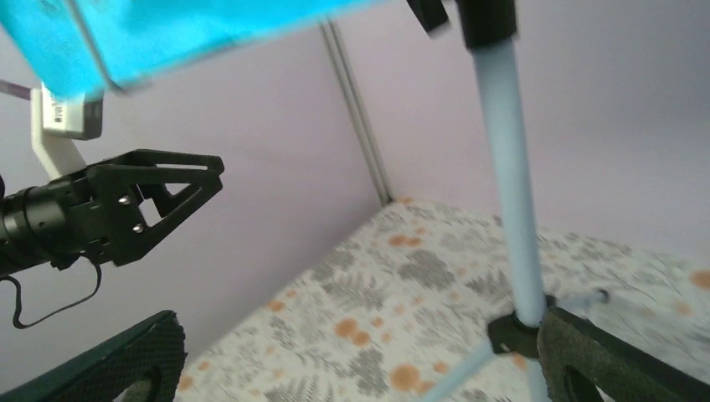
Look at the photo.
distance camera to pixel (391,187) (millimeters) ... 960
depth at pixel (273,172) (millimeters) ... 767
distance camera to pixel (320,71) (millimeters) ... 796
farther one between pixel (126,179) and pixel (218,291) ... pixel (218,291)
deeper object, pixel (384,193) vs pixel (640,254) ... pixel (384,193)
